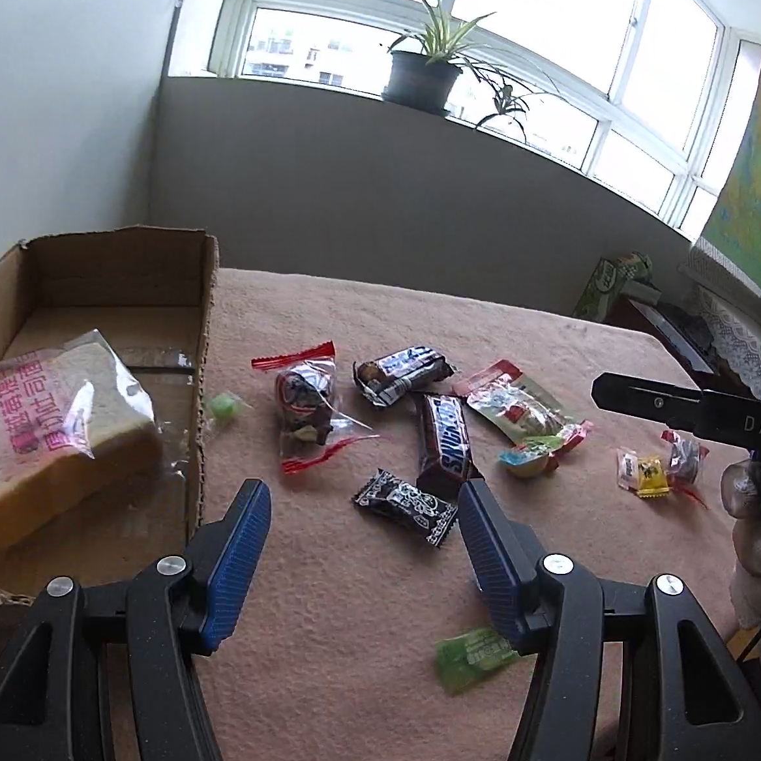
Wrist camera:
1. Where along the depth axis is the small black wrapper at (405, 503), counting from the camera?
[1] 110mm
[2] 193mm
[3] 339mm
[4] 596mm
[2] 193mm
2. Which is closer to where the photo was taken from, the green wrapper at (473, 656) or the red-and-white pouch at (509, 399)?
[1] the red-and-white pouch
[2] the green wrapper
[2] the green wrapper
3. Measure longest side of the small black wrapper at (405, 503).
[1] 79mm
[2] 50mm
[2] 50mm
